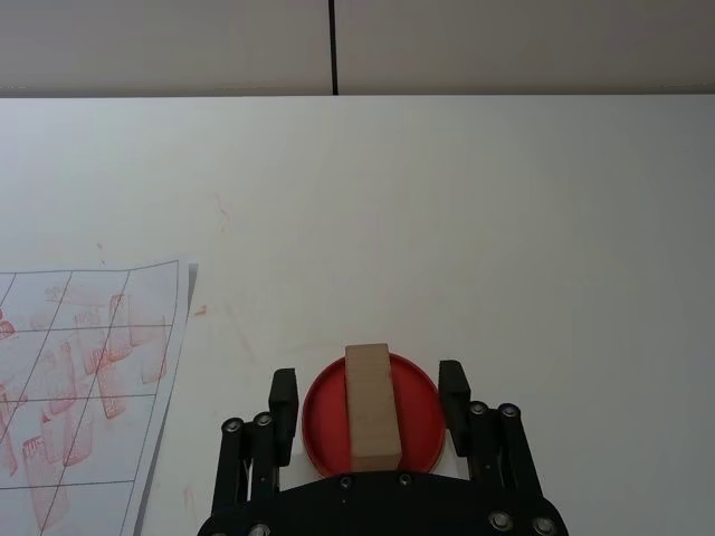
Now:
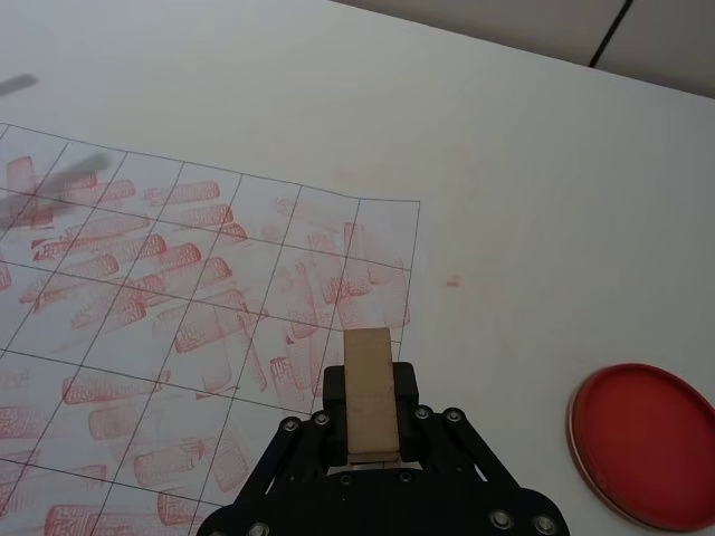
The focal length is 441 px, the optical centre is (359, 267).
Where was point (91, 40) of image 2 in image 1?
out of view
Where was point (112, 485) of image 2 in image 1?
out of view
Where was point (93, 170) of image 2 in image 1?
out of view
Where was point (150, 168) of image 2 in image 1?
out of view
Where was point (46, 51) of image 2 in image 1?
out of view
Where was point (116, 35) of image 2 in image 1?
out of view
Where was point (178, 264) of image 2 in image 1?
out of view
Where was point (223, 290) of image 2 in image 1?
out of view
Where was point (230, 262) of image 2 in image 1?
out of view
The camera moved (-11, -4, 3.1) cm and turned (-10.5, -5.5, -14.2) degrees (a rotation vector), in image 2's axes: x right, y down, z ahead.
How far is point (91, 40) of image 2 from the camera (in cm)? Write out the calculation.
In image 1: out of view, so can't triangulate
Depth ≈ 26.2 cm
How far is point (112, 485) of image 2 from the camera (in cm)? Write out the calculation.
In image 1: out of view, so can't triangulate
Depth ≈ 18.6 cm
